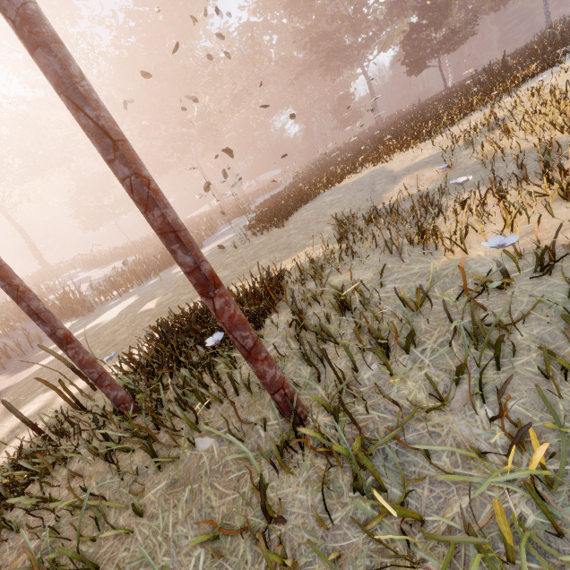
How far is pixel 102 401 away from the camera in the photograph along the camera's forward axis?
4166 millimetres

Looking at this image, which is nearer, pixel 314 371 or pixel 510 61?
pixel 314 371

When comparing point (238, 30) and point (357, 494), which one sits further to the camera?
point (238, 30)

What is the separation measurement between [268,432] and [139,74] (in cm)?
5646

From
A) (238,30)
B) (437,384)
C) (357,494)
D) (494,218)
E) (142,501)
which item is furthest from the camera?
(238,30)

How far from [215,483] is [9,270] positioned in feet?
8.44

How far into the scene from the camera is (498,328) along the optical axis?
185 centimetres

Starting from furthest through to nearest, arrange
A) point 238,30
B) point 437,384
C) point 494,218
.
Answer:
point 238,30, point 494,218, point 437,384

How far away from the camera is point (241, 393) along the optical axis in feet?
8.53

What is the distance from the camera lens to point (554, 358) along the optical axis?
65.1 inches

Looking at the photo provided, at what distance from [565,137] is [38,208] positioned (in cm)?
7711

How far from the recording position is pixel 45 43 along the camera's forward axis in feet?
4.12

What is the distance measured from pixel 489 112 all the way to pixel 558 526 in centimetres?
1074

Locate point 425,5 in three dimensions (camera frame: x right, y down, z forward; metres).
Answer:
(14.22, -28.32, 29.13)

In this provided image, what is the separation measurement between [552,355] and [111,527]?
2880 mm

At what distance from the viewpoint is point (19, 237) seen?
55.9m

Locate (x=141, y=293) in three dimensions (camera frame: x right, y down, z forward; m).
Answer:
(-6.59, 0.40, 13.12)

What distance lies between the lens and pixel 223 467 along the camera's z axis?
2019 millimetres

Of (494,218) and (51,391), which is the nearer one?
(494,218)

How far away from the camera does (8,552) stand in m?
2.27

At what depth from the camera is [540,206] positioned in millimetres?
3747

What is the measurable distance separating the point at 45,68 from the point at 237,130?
246ft

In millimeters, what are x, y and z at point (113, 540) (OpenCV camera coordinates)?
(-1151, 1715, 1919)
